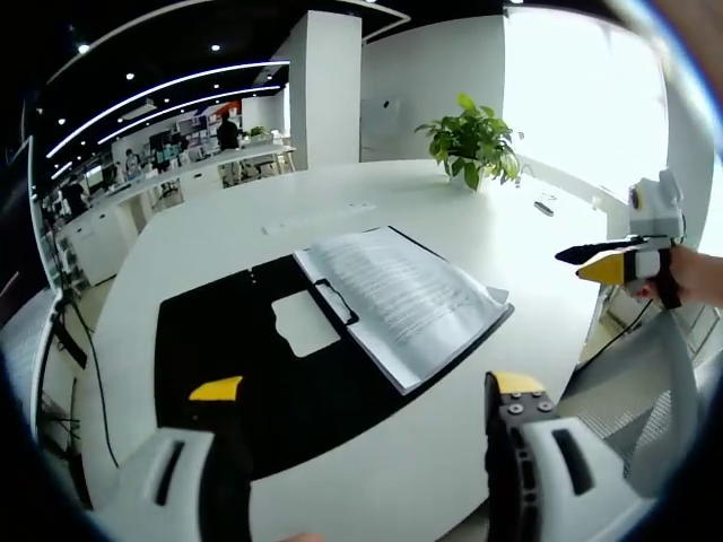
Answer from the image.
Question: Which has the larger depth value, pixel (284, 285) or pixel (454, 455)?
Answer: Pixel (284, 285).

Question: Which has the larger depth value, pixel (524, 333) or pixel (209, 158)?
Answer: Pixel (209, 158).

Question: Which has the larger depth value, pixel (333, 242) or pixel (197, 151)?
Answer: Pixel (197, 151).

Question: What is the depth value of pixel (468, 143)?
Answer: About 0.677 m.

